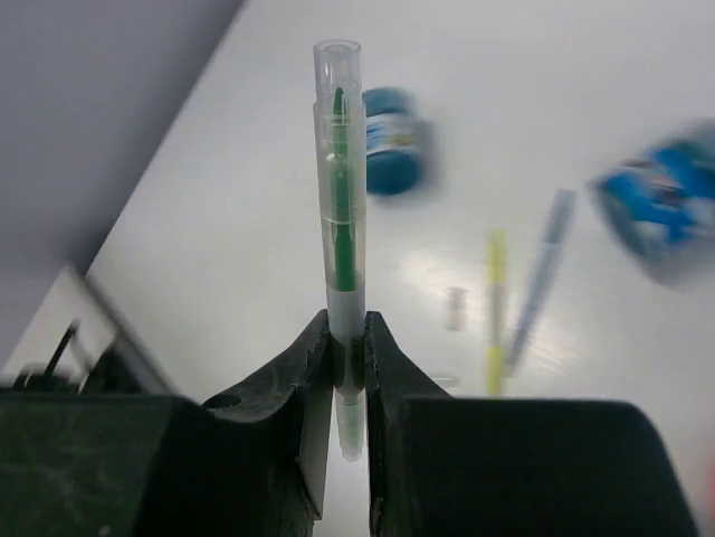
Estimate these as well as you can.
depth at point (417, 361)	13.8 in
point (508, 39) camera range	15.4 in
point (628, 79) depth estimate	13.0 in
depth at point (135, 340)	20.9 in
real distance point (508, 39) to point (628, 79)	4.4 in
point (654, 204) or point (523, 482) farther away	point (654, 204)
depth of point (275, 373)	3.6 in
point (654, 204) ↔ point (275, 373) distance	9.5 in
